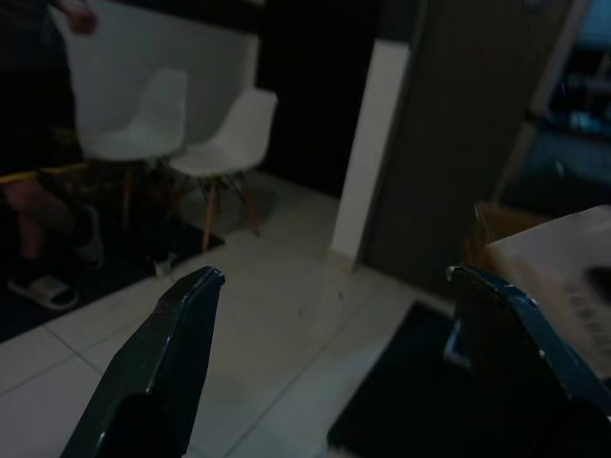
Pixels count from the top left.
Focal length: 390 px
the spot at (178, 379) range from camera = 3 in.
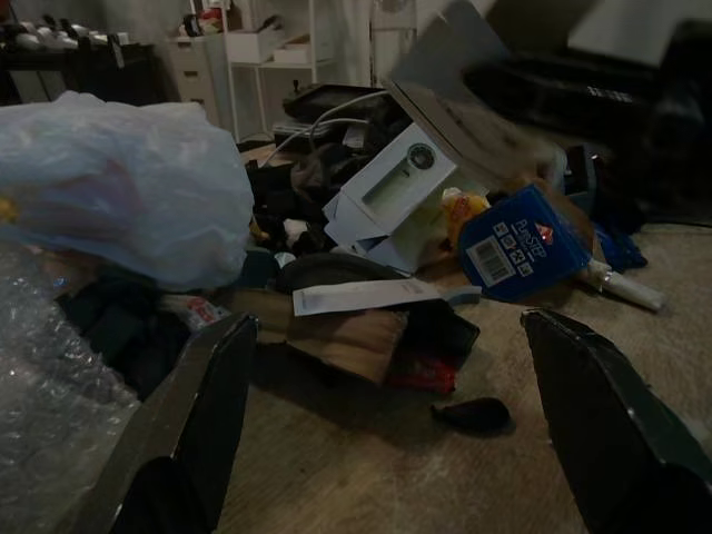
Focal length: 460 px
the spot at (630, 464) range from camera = 3 in.
